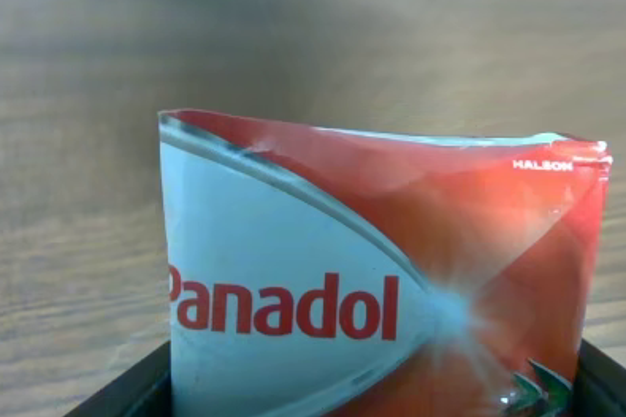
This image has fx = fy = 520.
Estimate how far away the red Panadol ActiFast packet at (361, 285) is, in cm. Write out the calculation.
True size ~ 5.9 cm
Endpoints: (171, 283), (586, 288)
Size in the image = sqrt((586 - 171)**2 + (288 - 283)**2) = 415 px
Depth = focal length * true size / size in the image = 520 * 5.9 / 415 = 7.4 cm
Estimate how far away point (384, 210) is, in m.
0.07
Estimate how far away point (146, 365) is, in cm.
7.7
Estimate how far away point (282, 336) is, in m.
0.07
